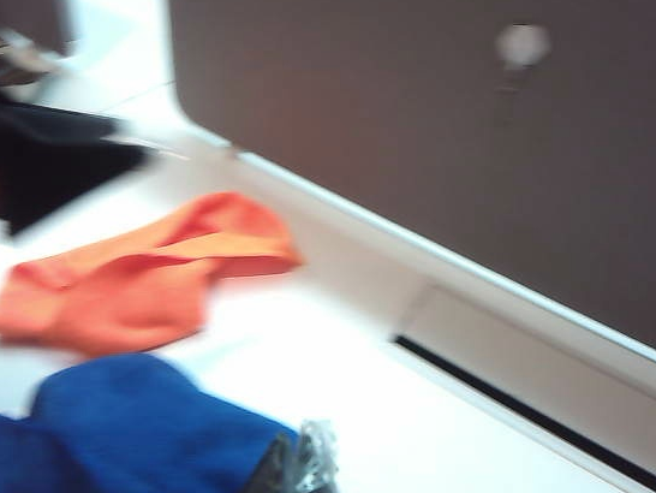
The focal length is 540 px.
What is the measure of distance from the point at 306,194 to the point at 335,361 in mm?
245

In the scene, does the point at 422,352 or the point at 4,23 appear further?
the point at 4,23

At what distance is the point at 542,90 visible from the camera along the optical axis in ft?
1.441

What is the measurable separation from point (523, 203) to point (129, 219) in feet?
1.367

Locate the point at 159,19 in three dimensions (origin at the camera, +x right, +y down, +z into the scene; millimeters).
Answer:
(-310, -417, 1010)

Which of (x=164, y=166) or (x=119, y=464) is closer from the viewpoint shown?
(x=119, y=464)

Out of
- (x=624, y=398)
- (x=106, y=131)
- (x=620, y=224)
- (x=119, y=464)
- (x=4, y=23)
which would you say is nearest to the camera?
(x=106, y=131)

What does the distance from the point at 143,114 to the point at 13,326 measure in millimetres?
387

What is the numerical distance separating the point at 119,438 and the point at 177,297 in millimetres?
149

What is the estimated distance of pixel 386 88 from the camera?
20.54 inches

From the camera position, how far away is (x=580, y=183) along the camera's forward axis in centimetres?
46.4

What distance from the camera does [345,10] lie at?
500 mm

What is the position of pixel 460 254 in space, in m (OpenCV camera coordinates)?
(0.144, 0.008, 0.586)

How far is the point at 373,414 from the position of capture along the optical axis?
18.29 inches

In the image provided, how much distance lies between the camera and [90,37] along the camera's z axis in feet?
3.046

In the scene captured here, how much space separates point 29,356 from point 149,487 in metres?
0.197

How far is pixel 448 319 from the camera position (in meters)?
0.547

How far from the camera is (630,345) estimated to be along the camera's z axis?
1.783 feet

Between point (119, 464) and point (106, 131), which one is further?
point (119, 464)

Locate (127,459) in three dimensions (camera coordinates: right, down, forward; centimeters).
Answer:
(-12.8, 13.7, 36.2)

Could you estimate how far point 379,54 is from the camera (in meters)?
0.506

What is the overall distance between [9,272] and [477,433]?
1.470 ft

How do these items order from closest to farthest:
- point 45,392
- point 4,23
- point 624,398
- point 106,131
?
point 106,131
point 45,392
point 624,398
point 4,23
